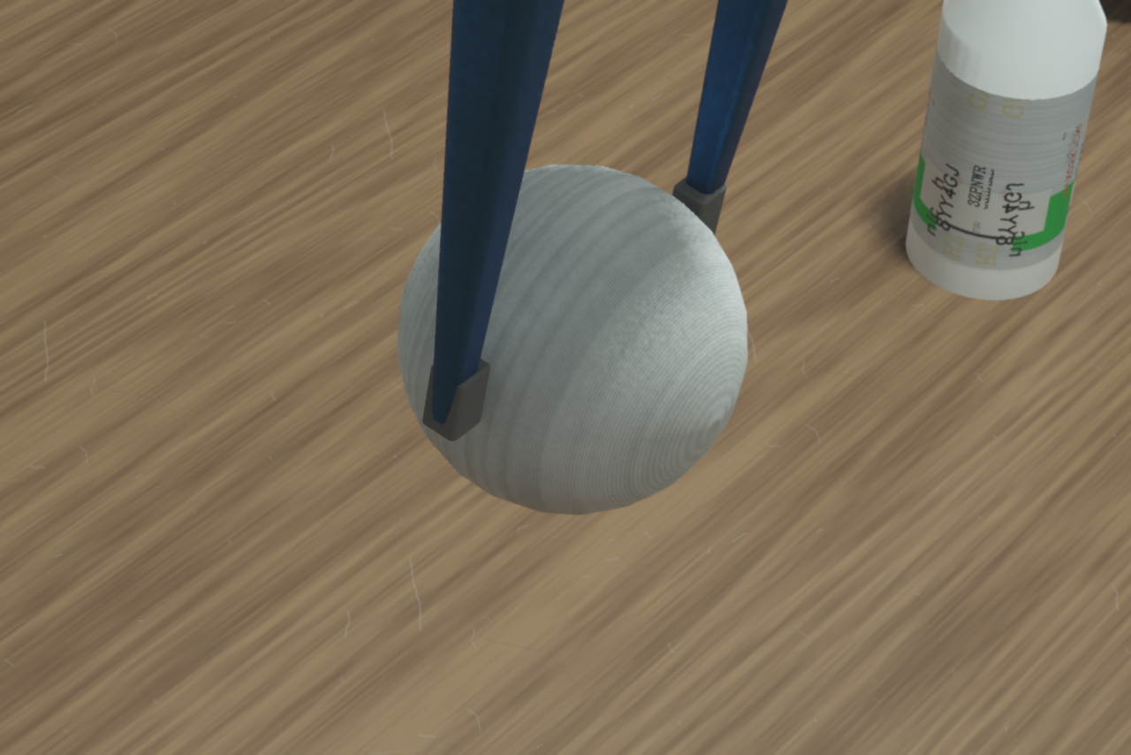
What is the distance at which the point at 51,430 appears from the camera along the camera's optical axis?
939mm

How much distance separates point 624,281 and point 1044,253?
552 millimetres

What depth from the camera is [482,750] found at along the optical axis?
837mm

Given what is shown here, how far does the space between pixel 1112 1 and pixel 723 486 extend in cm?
36.4

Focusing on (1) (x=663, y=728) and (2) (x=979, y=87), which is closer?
(1) (x=663, y=728)

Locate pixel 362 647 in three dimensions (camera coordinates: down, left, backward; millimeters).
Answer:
(87, 65, -868)

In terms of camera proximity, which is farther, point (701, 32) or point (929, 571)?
point (701, 32)

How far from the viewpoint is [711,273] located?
495mm

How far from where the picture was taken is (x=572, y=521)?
3.003ft

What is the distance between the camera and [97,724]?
0.839 meters

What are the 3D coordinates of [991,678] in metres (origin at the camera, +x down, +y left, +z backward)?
(0.097, -0.138, -0.868)

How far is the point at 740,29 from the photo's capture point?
0.497 metres

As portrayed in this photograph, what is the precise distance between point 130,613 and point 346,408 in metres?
0.121

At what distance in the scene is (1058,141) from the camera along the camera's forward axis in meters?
0.969

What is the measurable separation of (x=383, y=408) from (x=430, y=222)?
0.355ft

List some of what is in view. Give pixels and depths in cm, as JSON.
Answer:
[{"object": "ball", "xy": [591, 345], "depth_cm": 47.9}]

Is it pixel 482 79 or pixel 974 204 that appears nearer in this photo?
pixel 482 79

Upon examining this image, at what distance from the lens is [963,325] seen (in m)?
1.001
